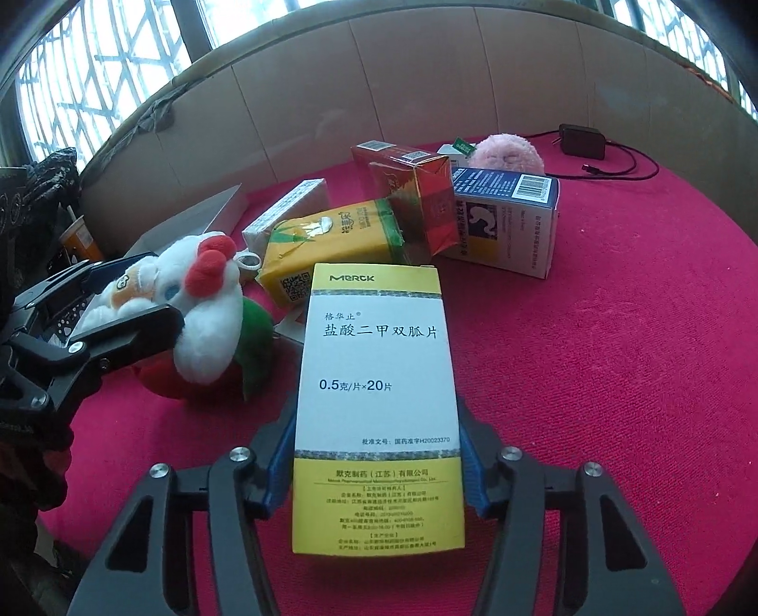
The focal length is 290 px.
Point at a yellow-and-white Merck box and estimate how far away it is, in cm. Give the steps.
Position in the image: (379, 398)
Endpoints: (296, 410), (457, 412)
Apparent size = sqrt((457 - 296)**2 + (412 - 410)**2) = 161 px
Physical size ~ 5.6 cm
Distance = focal length * physical size / apparent size = 290 * 5.6 / 161 = 10.1 cm
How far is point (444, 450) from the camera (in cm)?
9.0
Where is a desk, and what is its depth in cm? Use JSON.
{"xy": [616, 379], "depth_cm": 10.7}
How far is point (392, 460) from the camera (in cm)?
8.7
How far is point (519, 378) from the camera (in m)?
0.127
